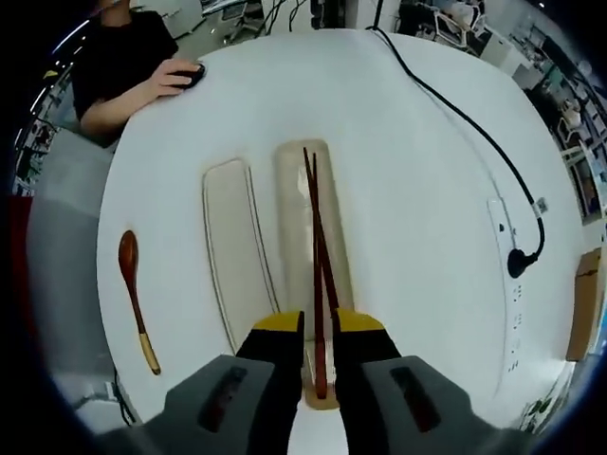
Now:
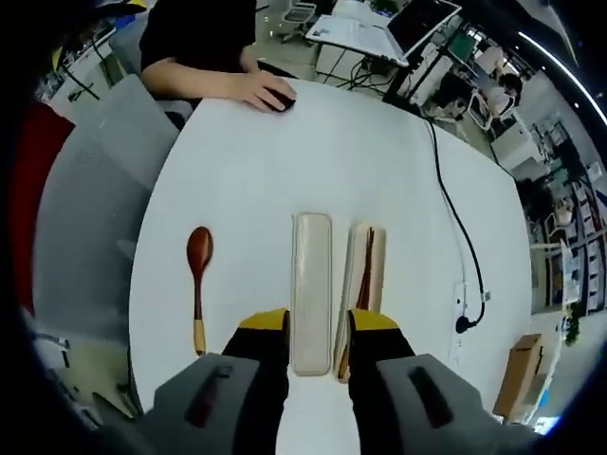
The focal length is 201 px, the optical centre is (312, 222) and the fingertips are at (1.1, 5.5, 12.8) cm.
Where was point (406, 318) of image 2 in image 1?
[425, 269]
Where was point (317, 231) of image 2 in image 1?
[227, 179]
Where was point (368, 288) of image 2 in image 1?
[323, 240]
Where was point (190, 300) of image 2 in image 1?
[133, 313]
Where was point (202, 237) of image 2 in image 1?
[128, 242]
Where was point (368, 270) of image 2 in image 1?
[316, 210]
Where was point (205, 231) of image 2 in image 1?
[130, 235]
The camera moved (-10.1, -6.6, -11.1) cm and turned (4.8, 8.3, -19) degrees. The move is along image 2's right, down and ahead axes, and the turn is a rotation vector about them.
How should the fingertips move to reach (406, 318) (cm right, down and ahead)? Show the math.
Same point in image 1: (425, 269)
Lens distortion: too large to triangulate
Estimated depth: about 27.4 cm
Right of the camera: about 15.4 cm
Down from the camera: about 15.8 cm
Offset = (right, down, depth) - fingertips = (15.4, 15.8, 27.4) - (1.1, 5.5, 12.8) = (14.3, 10.3, 14.6) cm
Between the fingers? no
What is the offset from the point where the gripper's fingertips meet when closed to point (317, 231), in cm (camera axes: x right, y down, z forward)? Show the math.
Same point in image 1: (227, 179)
Lens distortion: small
Corrected for the turn = (227, 179) rotated by (-4.8, -8.3, 19) degrees = (210, 162)
Shift in x = 210 - 317 = -107 px
Pixels from centre = 210 - 312 = -102 px
Depth = (focal length * move right - pixels from centre * move ahead) / shift = (201 * (-10.1) - (-102) * (-11.1)) / (-107) = (-2030.1 - 1132.2) / (-107) = -3162.3 / (-107) = 29.6 cm
Right of the camera = (x - centre x) * depth / focal length = (317 - 312) * 29.6 / 201 = 0.7 cm
Down from the camera = (y - centre y) * depth / focal length = (231 - 222) * 29.6 / 201 = 1.3 cm
Offset = (right, down, depth) - fingertips = (0.7, 1.3, 29.6) - (1.1, 5.5, 12.8) = (-0.4, -4.2, 16.8) cm
Between the fingers? no
